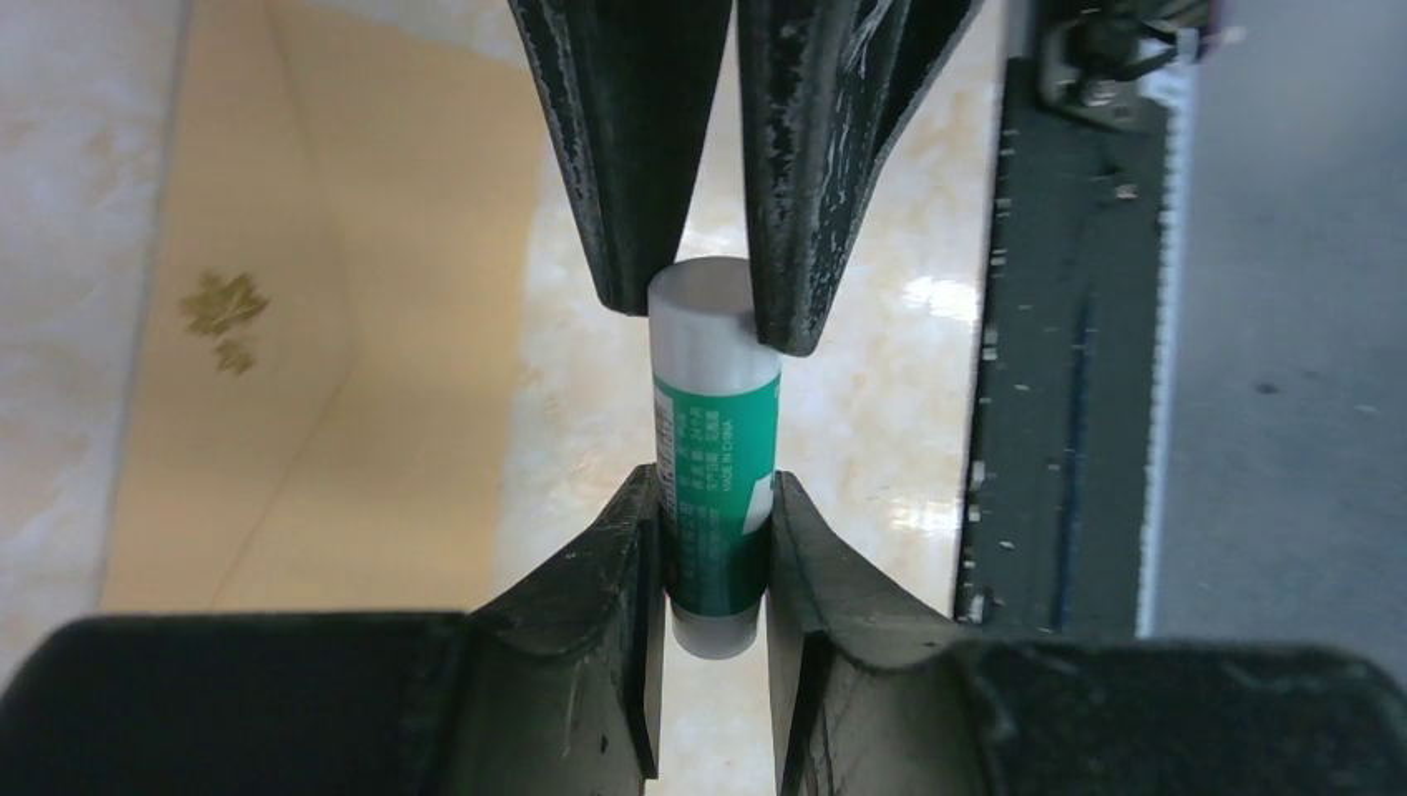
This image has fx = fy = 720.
the glue stick breadth: 1.8 cm
the glue stick compared to the matt brown kraft-paper envelope, nearer: the glue stick
point-to-point distance the small white cap near <715, 637>–the matt brown kraft-paper envelope near <329, 365>: 17.4 cm
